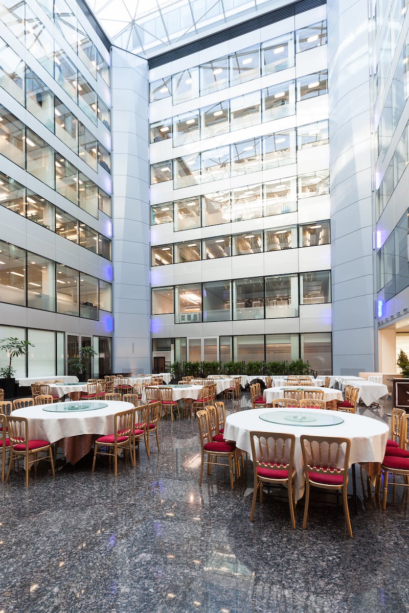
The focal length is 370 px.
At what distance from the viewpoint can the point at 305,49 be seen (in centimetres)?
2033

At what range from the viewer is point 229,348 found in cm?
2114

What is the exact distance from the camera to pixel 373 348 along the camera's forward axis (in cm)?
1695

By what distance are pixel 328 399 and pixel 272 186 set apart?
14815 mm

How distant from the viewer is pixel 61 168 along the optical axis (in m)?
17.9

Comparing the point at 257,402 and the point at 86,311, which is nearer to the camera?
the point at 257,402

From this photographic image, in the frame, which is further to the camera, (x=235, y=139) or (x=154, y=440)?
(x=235, y=139)

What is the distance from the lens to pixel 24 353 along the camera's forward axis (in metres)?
14.7

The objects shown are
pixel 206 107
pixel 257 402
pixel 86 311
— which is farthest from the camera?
pixel 206 107

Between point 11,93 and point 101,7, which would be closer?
point 11,93

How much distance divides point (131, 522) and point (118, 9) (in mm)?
26720

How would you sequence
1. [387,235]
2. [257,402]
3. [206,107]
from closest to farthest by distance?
[257,402] < [387,235] < [206,107]

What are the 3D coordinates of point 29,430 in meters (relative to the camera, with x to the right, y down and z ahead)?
(-2.82, 2.01, 5.96)

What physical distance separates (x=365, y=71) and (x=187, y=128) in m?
10.5

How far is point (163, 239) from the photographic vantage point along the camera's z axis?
2328 cm

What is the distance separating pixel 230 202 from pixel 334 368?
11.0m

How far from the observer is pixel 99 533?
12.6 feet

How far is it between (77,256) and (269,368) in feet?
36.6

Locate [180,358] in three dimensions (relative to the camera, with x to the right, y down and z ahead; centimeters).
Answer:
(-144, 318, 2234)

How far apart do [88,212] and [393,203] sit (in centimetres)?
1474

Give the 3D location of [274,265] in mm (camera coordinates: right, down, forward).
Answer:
(3862, -2250, 20391)

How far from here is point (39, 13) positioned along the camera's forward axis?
651 inches

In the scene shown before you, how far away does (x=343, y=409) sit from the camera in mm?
9359
